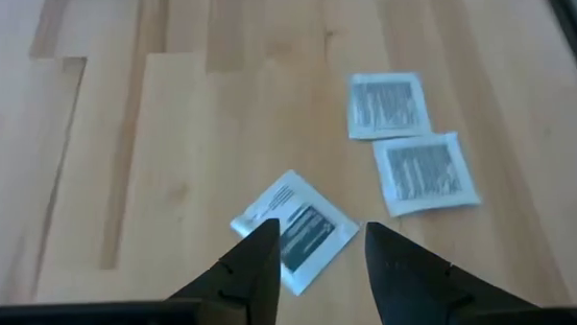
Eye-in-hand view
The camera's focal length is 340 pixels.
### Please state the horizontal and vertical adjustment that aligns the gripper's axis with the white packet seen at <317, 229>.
It's 2 millimeters to the right and 42 millimeters down.

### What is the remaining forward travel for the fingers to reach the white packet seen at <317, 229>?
Close to 80 millimeters.

